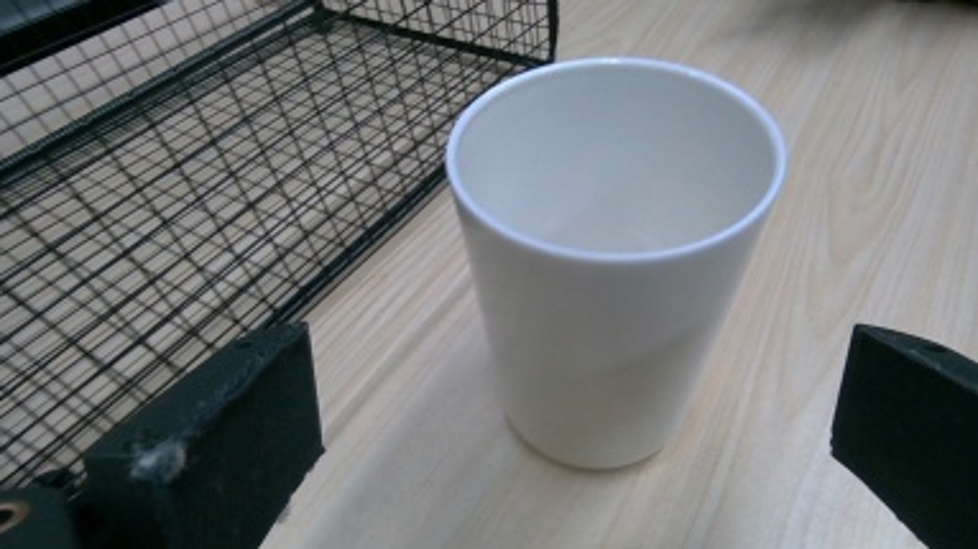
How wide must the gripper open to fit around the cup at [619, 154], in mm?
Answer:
63mm.
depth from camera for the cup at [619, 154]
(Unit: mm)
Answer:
153mm.
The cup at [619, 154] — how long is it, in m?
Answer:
0.107m.
